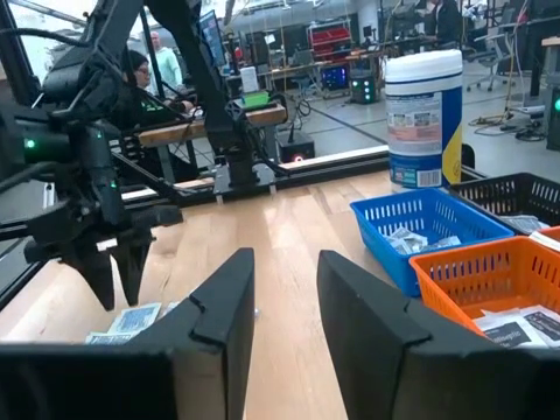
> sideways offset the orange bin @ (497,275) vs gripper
Right 22.7 centimeters
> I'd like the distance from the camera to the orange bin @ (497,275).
About 36.3 centimeters
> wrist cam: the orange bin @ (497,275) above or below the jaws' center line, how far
Down 13.0 centimeters
